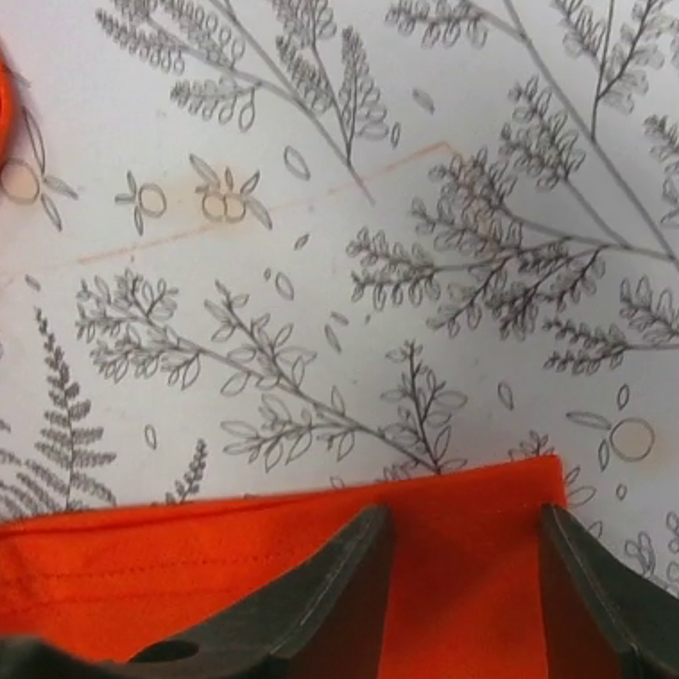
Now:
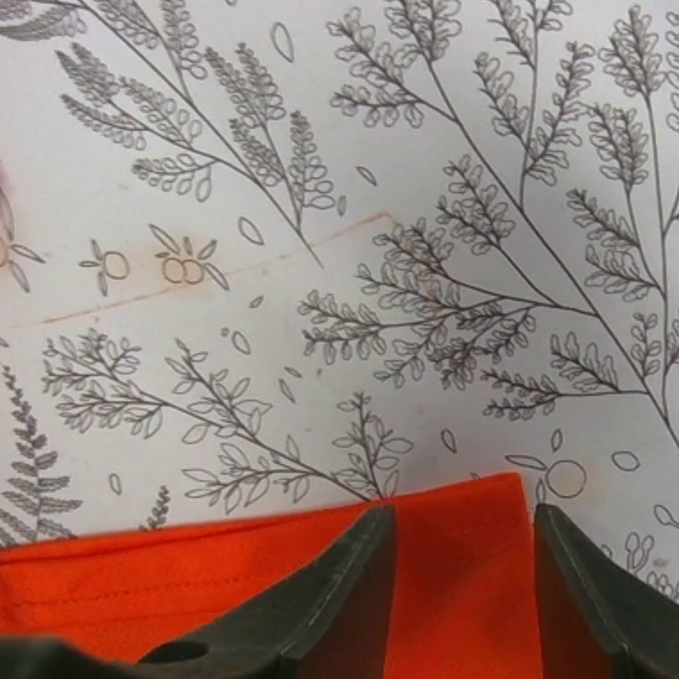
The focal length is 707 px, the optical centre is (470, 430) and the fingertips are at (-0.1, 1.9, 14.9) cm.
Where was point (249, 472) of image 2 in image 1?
[291, 426]
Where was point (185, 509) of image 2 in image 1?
[223, 466]
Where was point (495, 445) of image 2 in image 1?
[555, 401]
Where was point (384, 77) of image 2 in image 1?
out of view
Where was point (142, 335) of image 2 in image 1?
[180, 277]
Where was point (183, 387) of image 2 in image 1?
[223, 334]
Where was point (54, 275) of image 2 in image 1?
[88, 210]
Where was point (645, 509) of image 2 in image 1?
out of view
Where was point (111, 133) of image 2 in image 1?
[149, 53]
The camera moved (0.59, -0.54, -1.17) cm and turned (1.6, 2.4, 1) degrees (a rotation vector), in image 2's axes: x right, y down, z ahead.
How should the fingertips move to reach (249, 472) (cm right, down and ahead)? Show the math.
Same point in image 1: (291, 426)
Lens distortion: small
Corrected for the turn = (291, 426) rotated by (-1.6, -2.4, -1) degrees = (259, 449)
Shift in y = 449 - 472 = -23 px
Pixels from centre = 449 - 430 = 19 px
Depth = (focal length · move down - pixels from centre · move ahead) / shift = (707 · (-0.54) - 19 · (-1.17)) / (-23) = (-381.78 - (-22.23)) / (-23) = -359.55 / (-23) = 15.6 cm
Right of the camera = (x - centre x) · depth / focal length = (249 - 470) · 15.6 / 707 = -4.9 cm
Down from the camera = (y - centre y) · depth / focal length = (472 - 430) · 15.6 / 707 = 0.9 cm
Offset = (right, down, depth) - fingertips = (-4.9, 0.9, 15.6) - (-0.1, 1.9, 14.9) = (-4.8, -1.0, 0.7) cm
If I closed now, would that point be between the fingertips? maybe
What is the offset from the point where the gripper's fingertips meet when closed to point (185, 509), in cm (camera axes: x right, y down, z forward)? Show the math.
Same point in image 1: (223, 466)
Lens distortion: small
Corrected for the turn = (223, 466) rotated by (-1.6, -2.4, -1) degrees = (190, 491)
Shift in y = 491 - 509 = -18 px
Pixels from centre = 491 - 430 = 61 px
Depth = (focal length · move down - pixels from centre · move ahead) / shift = (707 · (-0.54) - 61 · (-1.17)) / (-18) = (-381.78 - (-71.37)) / (-18) = -310.41 / (-18) = 17.2 cm
Right of the camera = (x - centre x) · depth / focal length = (185 - 470) · 17.2 / 707 = -6.9 cm
Down from the camera = (y - centre y) · depth / focal length = (509 - 430) · 17.2 / 707 = 1.9 cm
Offset = (right, down, depth) - fingertips = (-6.9, 1.9, 17.2) - (-0.1, 1.9, 14.9) = (-6.8, 0.0, 2.3) cm
If I closed now, would that point be between the fingertips? no
